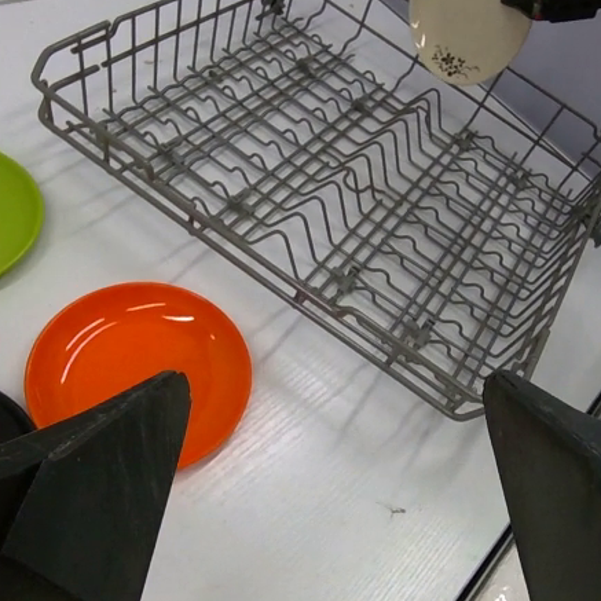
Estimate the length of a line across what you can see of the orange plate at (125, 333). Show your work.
Real span ≈ 15.0 cm
Edge pixels: (39, 337), (248, 397)
Span in pixels = √((248 − 39)² + (397 − 337)²) = 217 px
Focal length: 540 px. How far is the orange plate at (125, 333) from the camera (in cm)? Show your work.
Depth = focal length × real span / span in pixels = 540 × 15.0 / 217 = 37.3 cm
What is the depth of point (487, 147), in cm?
67.8
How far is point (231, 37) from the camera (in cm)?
62.4
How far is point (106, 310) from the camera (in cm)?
40.2
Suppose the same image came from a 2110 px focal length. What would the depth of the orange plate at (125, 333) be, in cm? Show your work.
Depth = focal length × real span / span in pixels = 2110 × 15.0 / 217 = 145.9 cm
